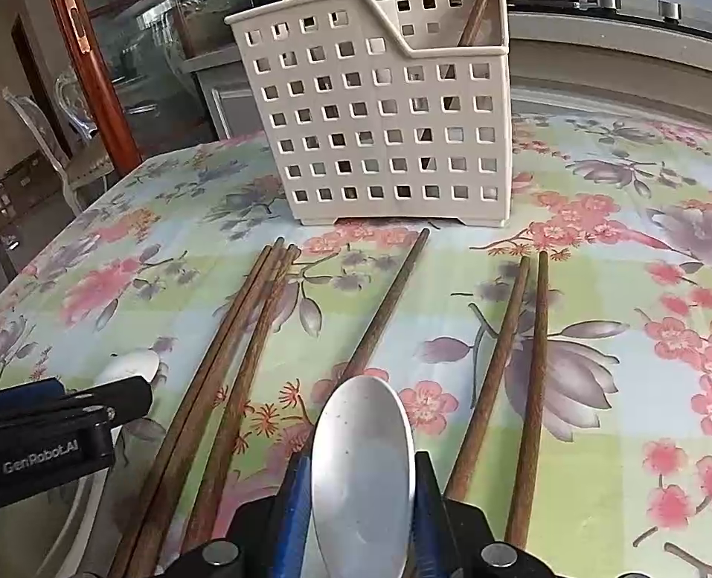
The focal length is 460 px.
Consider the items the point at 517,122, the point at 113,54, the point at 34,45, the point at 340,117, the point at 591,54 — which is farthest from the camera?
the point at 34,45

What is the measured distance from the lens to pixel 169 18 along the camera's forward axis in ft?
4.07

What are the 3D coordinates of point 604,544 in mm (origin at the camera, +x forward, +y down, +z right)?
(114, 78, 80)

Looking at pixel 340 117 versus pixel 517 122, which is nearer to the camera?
pixel 340 117

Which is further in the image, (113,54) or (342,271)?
(113,54)

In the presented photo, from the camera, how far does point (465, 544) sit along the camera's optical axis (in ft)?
0.25

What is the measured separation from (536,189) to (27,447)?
31.7 centimetres

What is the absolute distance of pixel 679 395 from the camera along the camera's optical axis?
14.9cm

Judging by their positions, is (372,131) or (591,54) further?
(591,54)

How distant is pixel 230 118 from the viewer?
4.052 ft

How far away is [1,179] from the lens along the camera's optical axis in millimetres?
4224

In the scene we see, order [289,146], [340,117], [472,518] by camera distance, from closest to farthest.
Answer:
[472,518], [340,117], [289,146]

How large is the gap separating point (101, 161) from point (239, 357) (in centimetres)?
249.4

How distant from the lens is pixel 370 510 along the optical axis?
105mm

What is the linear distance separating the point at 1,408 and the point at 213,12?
5.297 feet

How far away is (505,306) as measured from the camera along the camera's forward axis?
0.21 m

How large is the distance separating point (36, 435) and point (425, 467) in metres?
0.11

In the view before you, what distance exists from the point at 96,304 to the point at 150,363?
116 mm

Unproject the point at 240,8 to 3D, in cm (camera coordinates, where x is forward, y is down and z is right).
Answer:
(142.6, -104.7, -41.4)

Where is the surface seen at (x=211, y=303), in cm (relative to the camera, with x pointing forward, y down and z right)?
(26.1, 0.7, -8.4)

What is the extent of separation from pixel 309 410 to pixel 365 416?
0.220 feet

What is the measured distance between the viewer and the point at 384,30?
0.21 meters

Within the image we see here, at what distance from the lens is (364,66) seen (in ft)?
0.74
